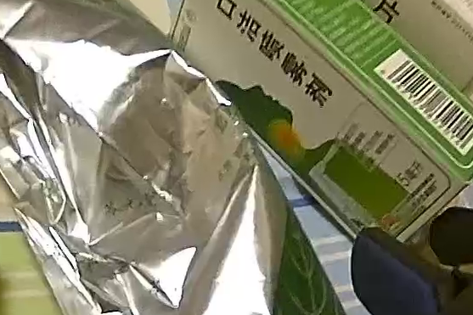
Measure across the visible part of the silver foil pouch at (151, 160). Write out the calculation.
True size ≈ 6.5 cm
Edge pixels: (22, 225), (238, 117)
Apparent size = sqrt((238 - 22)^2 + (225 - 117)^2) = 241 px
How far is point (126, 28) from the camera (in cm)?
17.9
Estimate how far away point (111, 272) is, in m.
0.151
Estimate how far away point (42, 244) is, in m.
0.163
